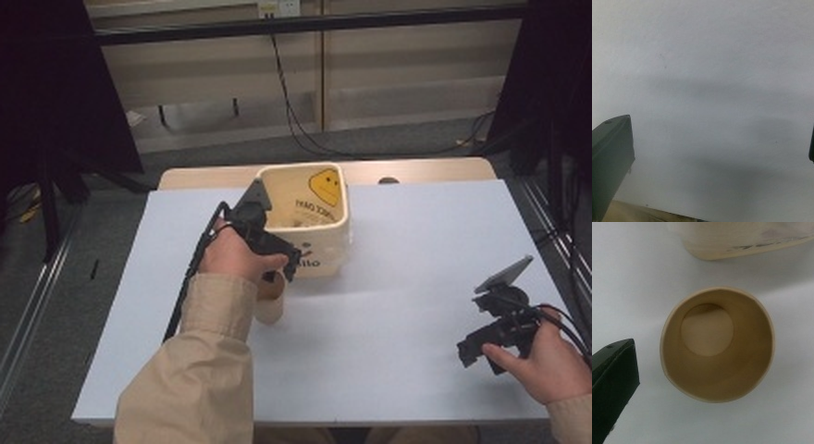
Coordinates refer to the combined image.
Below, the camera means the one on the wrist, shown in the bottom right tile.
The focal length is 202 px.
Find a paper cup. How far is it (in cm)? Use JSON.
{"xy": [717, 344], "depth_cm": 20.3}
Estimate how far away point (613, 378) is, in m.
0.07
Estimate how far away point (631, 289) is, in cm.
18.7
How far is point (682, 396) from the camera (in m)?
0.21
